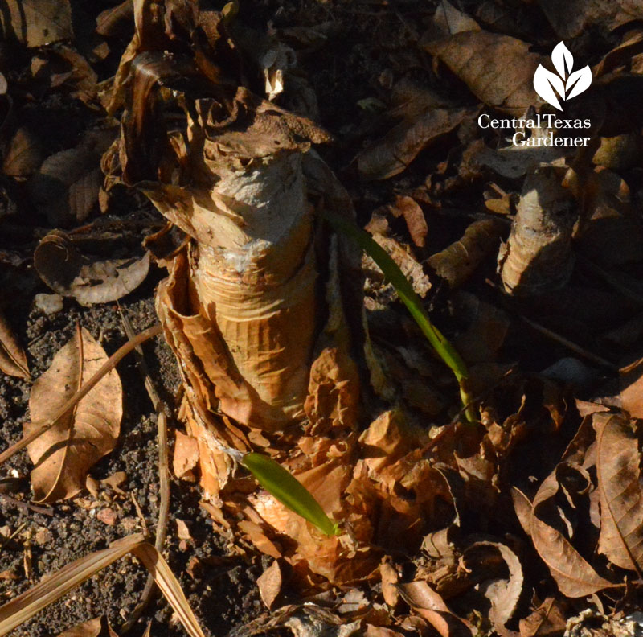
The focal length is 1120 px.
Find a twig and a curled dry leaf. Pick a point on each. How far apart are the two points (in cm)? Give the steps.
Twig: at (161, 476), depth: about 50.4 cm
Curled dry leaf: at (74, 426), depth: about 51.4 cm
Gap in the image plane: about 4.7 cm
Depth gap = 51.4 - 50.4 = 1.0 cm
Straight-line distance = sqrt(gap in the image plane^2 + depth gap^2) = sqrt(4.7^2 + 1.0^2) = 4.8 cm
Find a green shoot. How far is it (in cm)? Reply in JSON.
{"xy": [408, 302], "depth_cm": 45.5}
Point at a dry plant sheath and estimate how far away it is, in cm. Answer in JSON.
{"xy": [538, 237], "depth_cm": 51.0}
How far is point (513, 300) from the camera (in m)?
0.54
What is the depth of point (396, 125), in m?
0.58
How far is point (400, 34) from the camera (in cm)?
59.9
